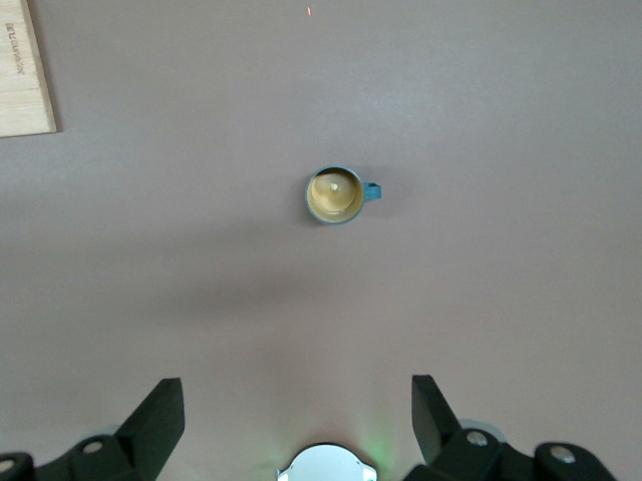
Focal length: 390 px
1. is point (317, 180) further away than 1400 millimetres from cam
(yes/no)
no
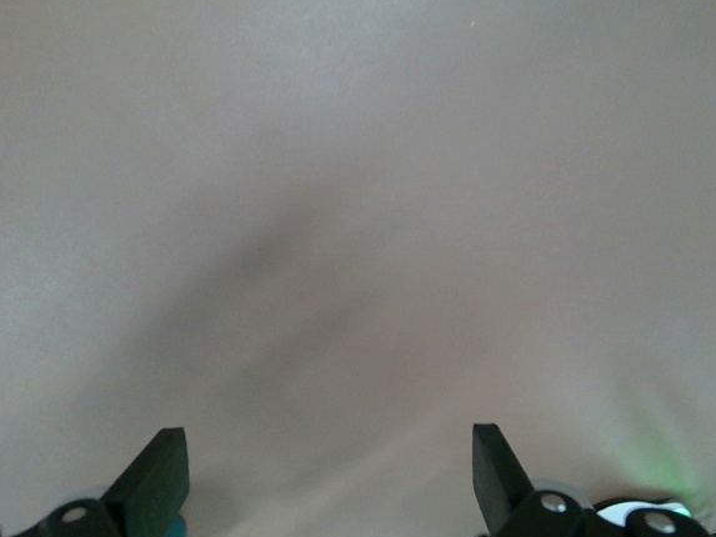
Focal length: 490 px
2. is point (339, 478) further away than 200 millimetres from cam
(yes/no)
yes
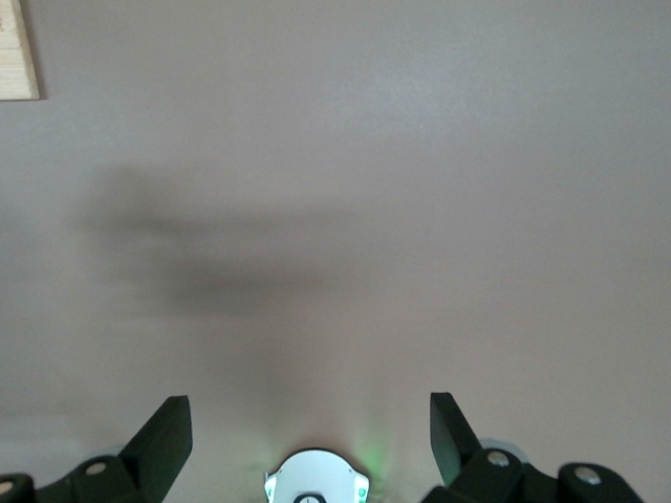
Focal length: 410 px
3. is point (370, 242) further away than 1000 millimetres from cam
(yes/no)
no
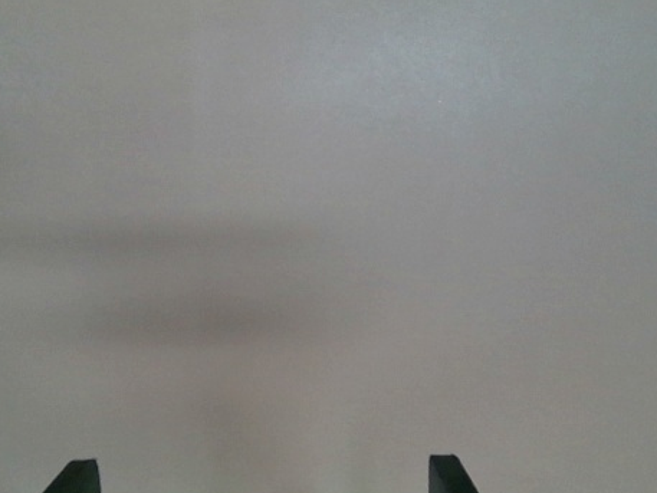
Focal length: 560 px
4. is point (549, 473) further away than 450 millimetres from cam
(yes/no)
yes
